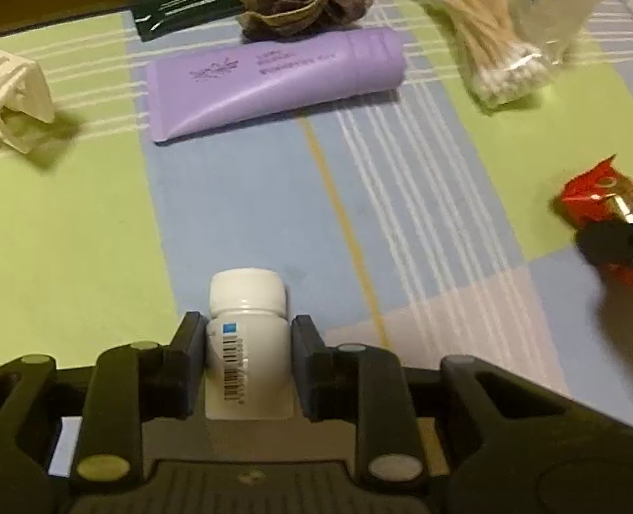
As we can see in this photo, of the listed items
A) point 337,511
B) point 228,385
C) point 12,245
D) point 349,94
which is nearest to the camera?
point 337,511

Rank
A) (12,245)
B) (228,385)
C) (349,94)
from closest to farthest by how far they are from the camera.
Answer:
(228,385) < (12,245) < (349,94)

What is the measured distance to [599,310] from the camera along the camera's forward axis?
0.715 ft

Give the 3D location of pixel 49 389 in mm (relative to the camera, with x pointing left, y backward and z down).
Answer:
(49, -81, 26)

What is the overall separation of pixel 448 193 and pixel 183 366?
0.506 feet

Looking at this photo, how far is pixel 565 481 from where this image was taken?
59 millimetres

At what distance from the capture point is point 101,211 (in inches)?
7.27

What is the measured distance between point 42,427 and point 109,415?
15 mm

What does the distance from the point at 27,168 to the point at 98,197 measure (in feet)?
0.119

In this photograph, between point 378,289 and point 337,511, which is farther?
point 378,289

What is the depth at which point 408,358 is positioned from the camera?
7.59 inches

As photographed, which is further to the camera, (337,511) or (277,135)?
(277,135)

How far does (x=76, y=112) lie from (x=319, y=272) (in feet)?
0.417

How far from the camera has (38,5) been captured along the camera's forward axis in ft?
0.634

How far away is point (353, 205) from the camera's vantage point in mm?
208

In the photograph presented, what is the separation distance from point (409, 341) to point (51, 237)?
148 millimetres

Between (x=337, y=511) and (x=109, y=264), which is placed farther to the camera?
(x=109, y=264)

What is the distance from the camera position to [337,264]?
0.653 ft

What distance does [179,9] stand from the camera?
215 mm

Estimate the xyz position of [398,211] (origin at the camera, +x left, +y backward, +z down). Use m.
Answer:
(-0.035, -0.211, -0.019)

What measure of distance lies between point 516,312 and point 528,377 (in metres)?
0.029

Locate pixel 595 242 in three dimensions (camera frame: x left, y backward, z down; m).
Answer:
(-0.130, -0.206, -0.004)

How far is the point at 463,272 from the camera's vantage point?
209 millimetres
